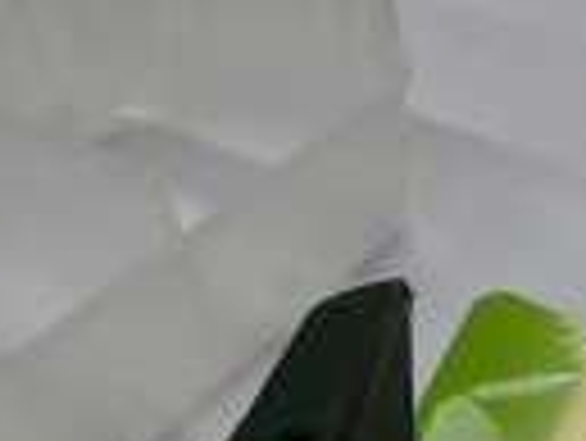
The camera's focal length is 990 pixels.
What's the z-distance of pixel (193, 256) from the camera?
Roughly 219 mm
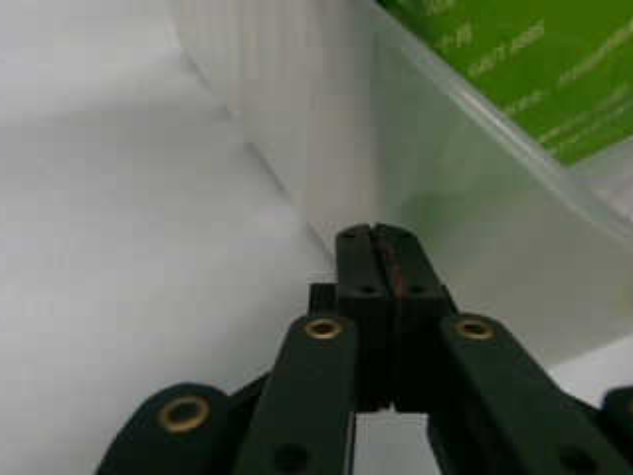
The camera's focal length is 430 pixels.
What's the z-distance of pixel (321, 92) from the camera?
Roughly 99 mm
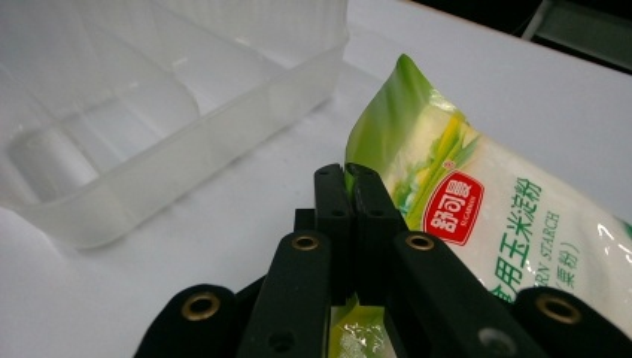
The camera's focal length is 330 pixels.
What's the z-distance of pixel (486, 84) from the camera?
Roughly 302 mm
